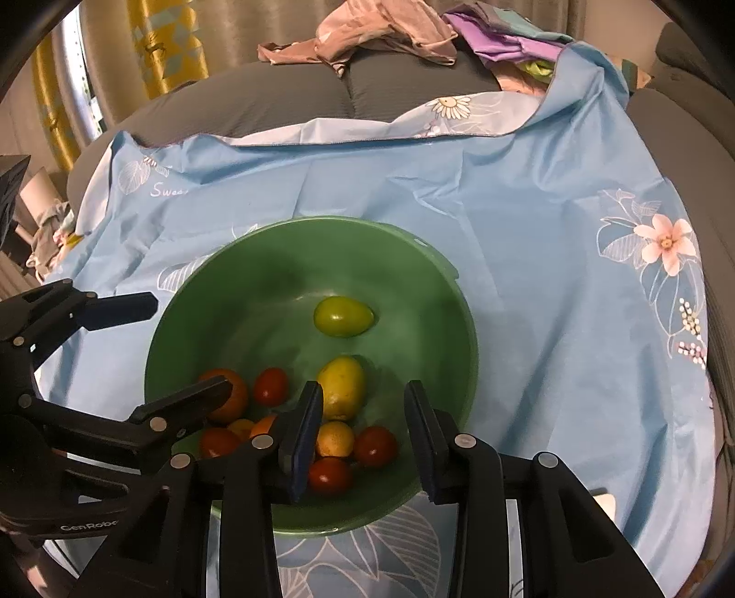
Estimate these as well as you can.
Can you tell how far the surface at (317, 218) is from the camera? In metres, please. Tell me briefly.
Depth: 0.201 metres.
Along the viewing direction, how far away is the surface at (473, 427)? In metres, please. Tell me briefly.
Roughly 0.185 metres from the viewpoint.
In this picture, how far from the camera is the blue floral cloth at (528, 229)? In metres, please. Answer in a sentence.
It's 0.311 metres away.
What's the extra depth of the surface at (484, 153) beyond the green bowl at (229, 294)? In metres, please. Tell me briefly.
About 0.131 metres.
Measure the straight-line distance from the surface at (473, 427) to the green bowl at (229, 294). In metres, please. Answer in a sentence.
That's roughly 0.217 metres.
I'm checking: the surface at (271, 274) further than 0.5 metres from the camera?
no
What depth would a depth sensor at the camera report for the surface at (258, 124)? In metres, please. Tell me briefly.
Maybe 0.393 metres.
